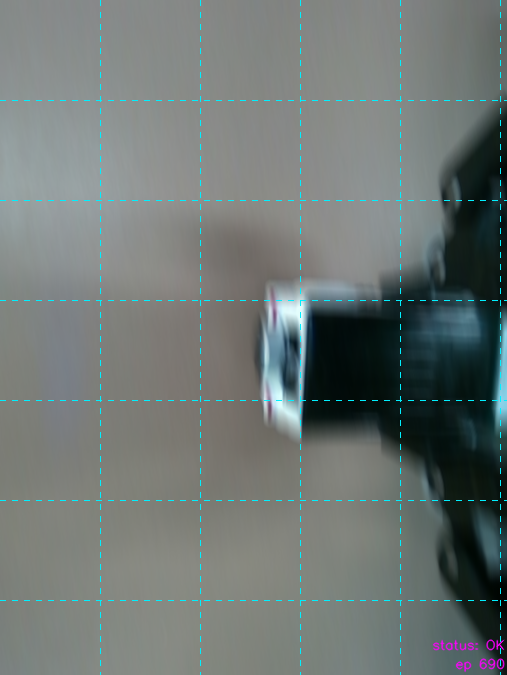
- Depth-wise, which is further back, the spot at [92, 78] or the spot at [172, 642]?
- The spot at [172, 642].
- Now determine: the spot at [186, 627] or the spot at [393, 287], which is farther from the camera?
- The spot at [186, 627].
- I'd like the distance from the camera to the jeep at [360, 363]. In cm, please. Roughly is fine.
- Around 13 cm.
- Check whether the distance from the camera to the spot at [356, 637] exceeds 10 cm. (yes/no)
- Yes.
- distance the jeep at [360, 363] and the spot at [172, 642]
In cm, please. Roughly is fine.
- Around 16 cm.
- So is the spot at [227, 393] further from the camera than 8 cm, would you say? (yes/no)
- Yes.
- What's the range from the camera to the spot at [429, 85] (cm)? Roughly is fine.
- Around 18 cm.
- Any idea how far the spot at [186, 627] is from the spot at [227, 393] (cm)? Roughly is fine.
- Around 11 cm.
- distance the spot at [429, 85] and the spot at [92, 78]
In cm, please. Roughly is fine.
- Around 14 cm.
